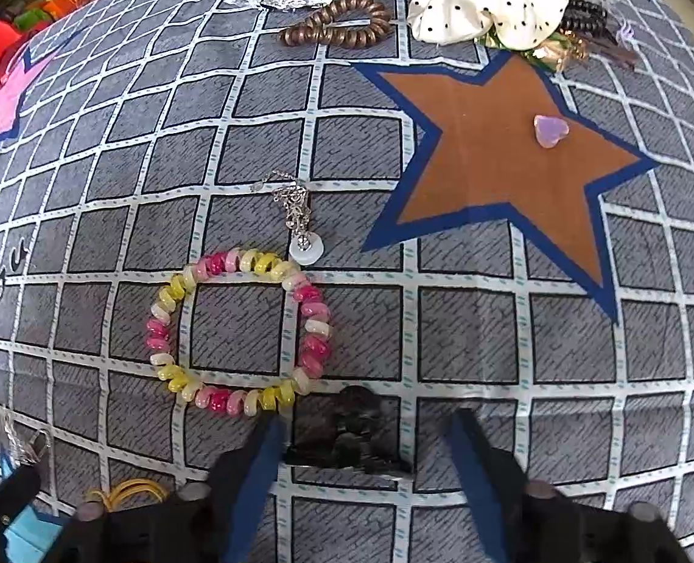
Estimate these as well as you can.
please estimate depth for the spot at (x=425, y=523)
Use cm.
It's about 10.6 centimeters away.

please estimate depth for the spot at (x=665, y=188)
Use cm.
It's about 13.4 centimeters away.

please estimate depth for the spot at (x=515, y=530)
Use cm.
It's about 5.9 centimeters away.

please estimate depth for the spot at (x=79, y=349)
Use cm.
It's about 14.0 centimeters away.

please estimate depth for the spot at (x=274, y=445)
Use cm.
It's about 10.1 centimeters away.

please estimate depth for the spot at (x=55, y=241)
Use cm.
It's about 16.1 centimeters away.

